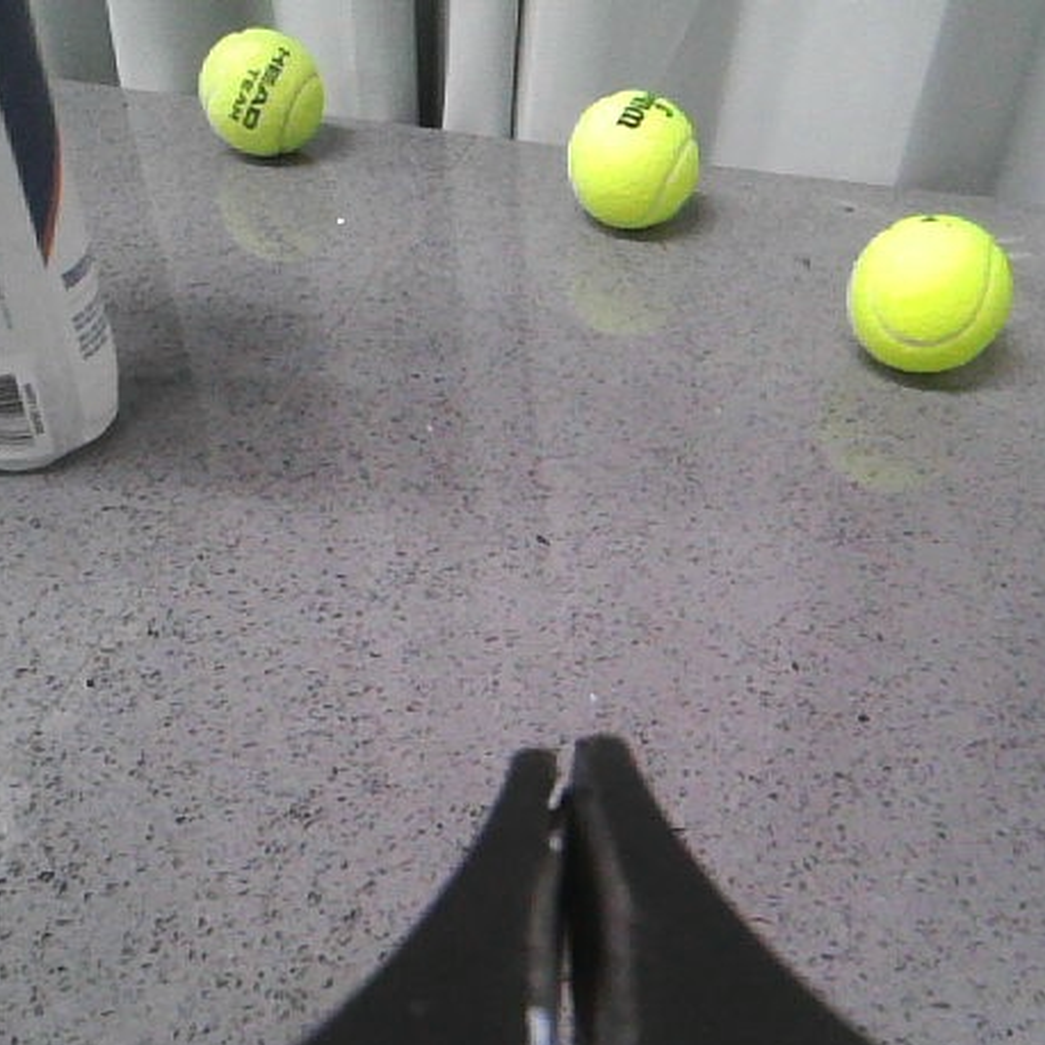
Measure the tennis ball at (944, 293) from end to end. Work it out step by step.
True size ≈ 6.6 cm
Edges: (847, 293), (1011, 293)
Apparent size = 1011 − 847 = 164 px
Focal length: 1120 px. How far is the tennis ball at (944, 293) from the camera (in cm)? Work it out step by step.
Depth = focal length × true size ÷ apparent size = 1120 × 6.6 ÷ 164 = 45.1 cm
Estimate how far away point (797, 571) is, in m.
0.394
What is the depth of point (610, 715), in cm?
33.9
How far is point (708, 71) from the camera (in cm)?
66.8
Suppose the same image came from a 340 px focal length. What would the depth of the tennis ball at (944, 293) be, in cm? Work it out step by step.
Depth = focal length × true size ÷ apparent size = 340 × 6.6 ÷ 164 = 13.7 cm
